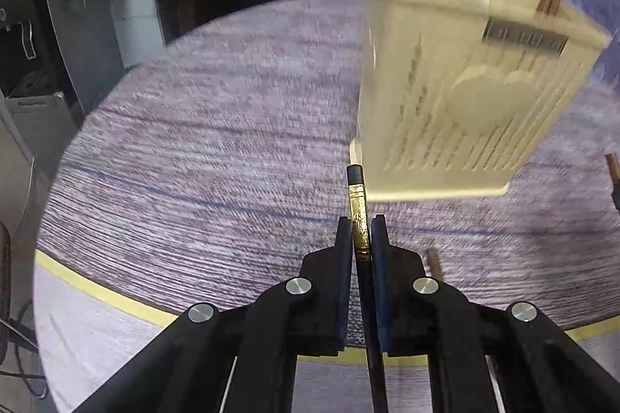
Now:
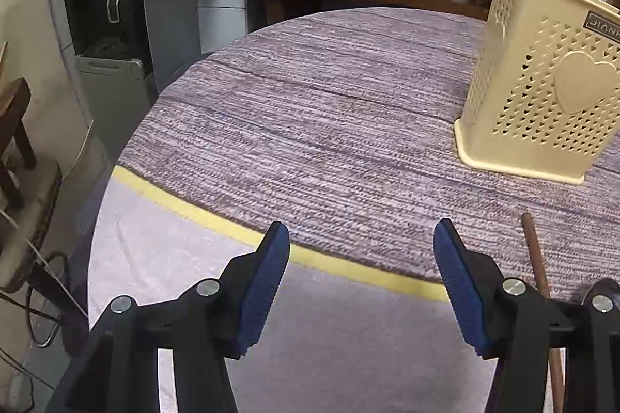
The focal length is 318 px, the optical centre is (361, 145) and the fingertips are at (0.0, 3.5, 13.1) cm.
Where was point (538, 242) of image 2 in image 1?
[446, 281]
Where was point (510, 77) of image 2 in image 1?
[392, 112]
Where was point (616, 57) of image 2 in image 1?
[533, 66]
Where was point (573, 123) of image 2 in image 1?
[483, 141]
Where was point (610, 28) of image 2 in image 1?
[523, 34]
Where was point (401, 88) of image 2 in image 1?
[292, 108]
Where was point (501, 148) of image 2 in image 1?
[399, 178]
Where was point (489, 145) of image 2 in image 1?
[384, 177]
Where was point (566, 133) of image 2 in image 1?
[476, 153]
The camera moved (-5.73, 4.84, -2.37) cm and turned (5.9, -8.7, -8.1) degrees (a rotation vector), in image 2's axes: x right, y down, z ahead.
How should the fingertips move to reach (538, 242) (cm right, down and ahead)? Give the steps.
In image 1: (446, 281)
Lens distortion: large, but it mostly cancels out here
Corrected for the turn = (446, 281) rotated by (-5.9, 8.7, 8.1) degrees = (481, 346)
Parallax in y = 346 − 242 = 104 px
Pixels from centre = 346 − 145 = 201 px
Depth = (focal length × move down − pixels from centre × move ahead) ÷ parallax = (318 × 4.84 − 201 × (-2.37)) ÷ 104 = (1539.12 − (-476.37)) ÷ 104 = 2015.49 ÷ 104 = 19.4 cm
Right of the camera ≈ 12.7 cm
Down from the camera ≈ 7.0 cm
From the fingertips = (right, down, depth) − fingertips = (12.7, 7.0, 19.4) − (0.0, 3.5, 13.1) = (12.7, 3.5, 6.3) cm
Between the fingers? no
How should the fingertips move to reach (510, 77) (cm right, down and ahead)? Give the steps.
In image 1: (392, 112)
Lens distortion: too large to triangulate
Depth ≈ 19.1 cm
Right of the camera ≈ 9.9 cm
Down from the camera ≈ -4.5 cm
From the fingertips = (right, down, depth) − fingertips = (9.9, -4.5, 19.1) − (0.0, 3.5, 13.1) = (9.9, -8.0, 6.0) cm
Between the fingers? no
